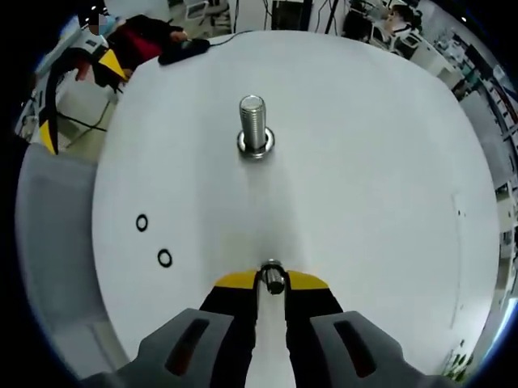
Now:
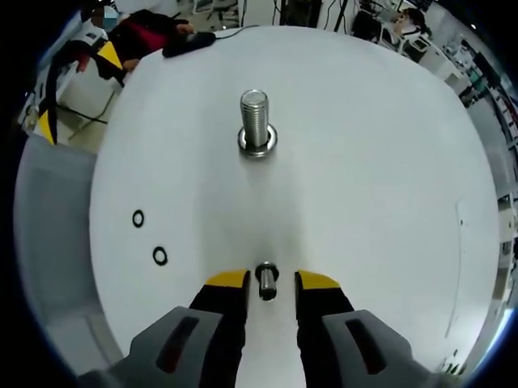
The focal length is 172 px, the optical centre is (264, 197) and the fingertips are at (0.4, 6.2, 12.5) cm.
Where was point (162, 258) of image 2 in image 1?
[166, 261]
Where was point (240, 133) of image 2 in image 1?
[239, 136]
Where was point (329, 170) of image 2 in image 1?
[324, 168]
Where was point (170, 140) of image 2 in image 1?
[170, 146]
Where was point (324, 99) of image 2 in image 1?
[317, 100]
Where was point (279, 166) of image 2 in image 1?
[277, 166]
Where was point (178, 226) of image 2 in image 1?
[182, 229]
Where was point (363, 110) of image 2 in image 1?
[354, 109]
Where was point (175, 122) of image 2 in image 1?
[174, 128]
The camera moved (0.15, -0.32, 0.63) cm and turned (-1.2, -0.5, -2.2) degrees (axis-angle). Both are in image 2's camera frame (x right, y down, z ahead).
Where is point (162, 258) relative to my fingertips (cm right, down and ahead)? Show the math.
Same point in image 1: (166, 261)
Lens distortion: too large to triangulate
Depth ~ 13.8 cm
Right of the camera ~ -10.0 cm
Down from the camera ~ 5.9 cm
From the fingertips = (right, down, depth) - fingertips = (-10.0, 5.9, 13.8) - (0.4, 6.2, 12.5) = (-10.4, -0.3, 1.3) cm
Between the fingers? no
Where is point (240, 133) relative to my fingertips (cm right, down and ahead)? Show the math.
Same point in image 1: (239, 136)
Lens distortion: small
Corrected for the turn = (239, 136) rotated by (1.2, 0.5, 2.2) degrees = (243, 131)
Shift in x = 243 - 240 = 3 px, too small to triangulate
Depth ~ 14.9 cm
Right of the camera ~ -2.2 cm
Down from the camera ~ -5.9 cm
From the fingertips = (right, down, depth) - fingertips = (-2.2, -5.9, 14.9) - (0.4, 6.2, 12.5) = (-2.6, -12.1, 2.4) cm
Between the fingers? no
